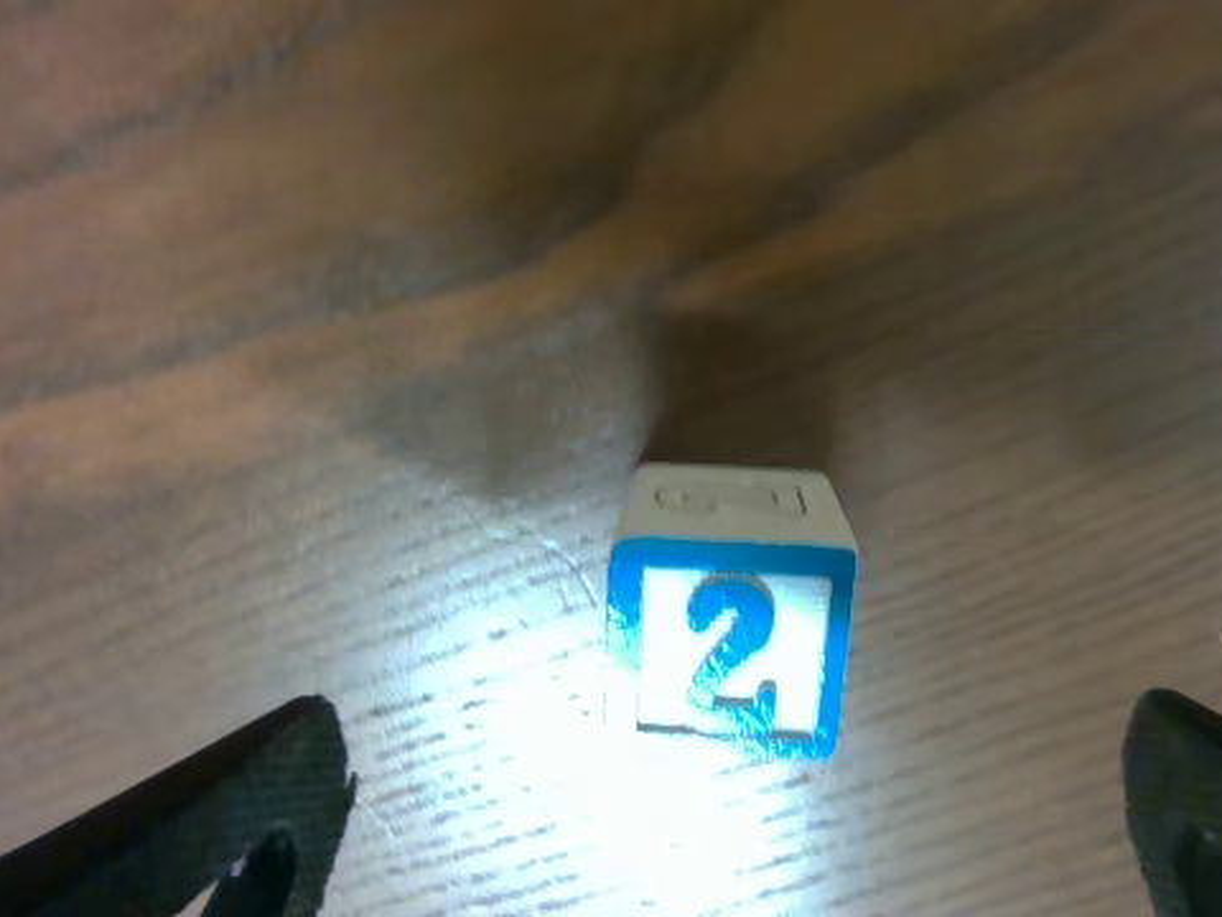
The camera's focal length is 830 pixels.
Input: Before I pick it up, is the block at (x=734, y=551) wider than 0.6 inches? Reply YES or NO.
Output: YES
